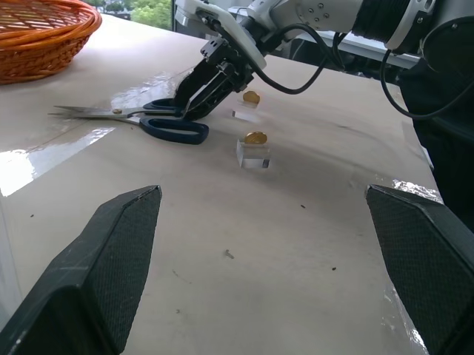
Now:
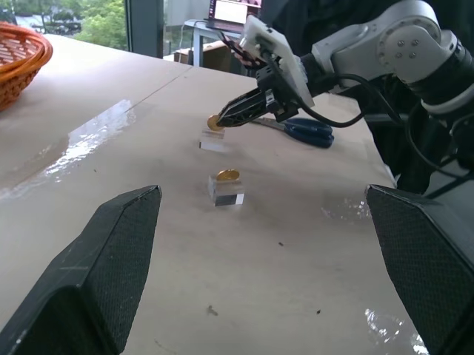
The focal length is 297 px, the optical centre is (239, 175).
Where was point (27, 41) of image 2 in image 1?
[80, 12]
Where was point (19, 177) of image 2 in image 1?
[65, 129]
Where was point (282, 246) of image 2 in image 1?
[304, 209]
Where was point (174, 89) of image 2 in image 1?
hidden
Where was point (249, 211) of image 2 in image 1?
[275, 174]
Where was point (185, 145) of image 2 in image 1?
[218, 113]
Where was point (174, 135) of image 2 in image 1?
hidden
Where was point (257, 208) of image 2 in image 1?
[283, 174]
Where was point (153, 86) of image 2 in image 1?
[193, 62]
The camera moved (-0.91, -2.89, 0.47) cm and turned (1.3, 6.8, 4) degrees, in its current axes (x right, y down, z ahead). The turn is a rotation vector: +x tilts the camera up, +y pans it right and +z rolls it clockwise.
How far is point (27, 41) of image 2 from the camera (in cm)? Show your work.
In image 1: (80, 12)
Lens distortion: small
With the camera's turn undone = (80, 12) rotated by (-1.3, -6.8, -4) degrees = (22, 22)
Shift in y = 22 − 41 = -19 px
Pixels from centre = 22 − 175 = -153 px
Depth = (focal length × move down − pixels from centre × move ahead) ÷ shift = (297 × (-2.89) − (-153) × 0.47) ÷ (-19) = (-858.33 − (-71.91)) ÷ (-19) = -786.42 ÷ (-19) = 41.4 cm
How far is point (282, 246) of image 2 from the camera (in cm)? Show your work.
In image 1: (304, 209)
Lens distortion: small
With the camera's turn undone = (304, 209) rotated by (-1.3, -6.8, -4) degrees = (270, 212)
Shift in y = 212 − 246 = -34 px
Pixels from centre = 212 − 175 = 37 px
Depth = (focal length × move down − pixels from centre × move ahead) ÷ shift = (297 × (-2.89) − 37 × 0.47) ÷ (-34) = (-858.33 − 17.39) ÷ (-34) = -875.72 ÷ (-34) = 25.8 cm
